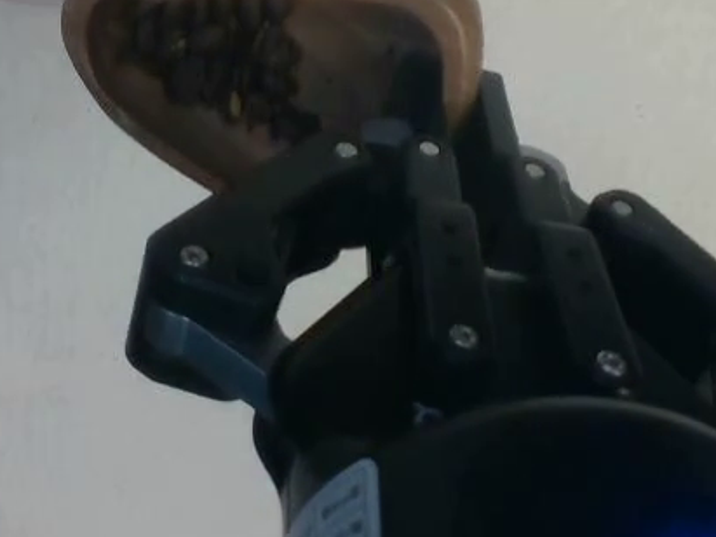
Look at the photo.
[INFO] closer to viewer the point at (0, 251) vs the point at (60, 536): the point at (0, 251)
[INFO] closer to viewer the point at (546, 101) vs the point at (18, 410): the point at (546, 101)
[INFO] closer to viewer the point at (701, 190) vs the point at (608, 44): the point at (608, 44)
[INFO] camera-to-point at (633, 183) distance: 0.538 meters
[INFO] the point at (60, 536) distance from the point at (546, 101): 0.399 meters
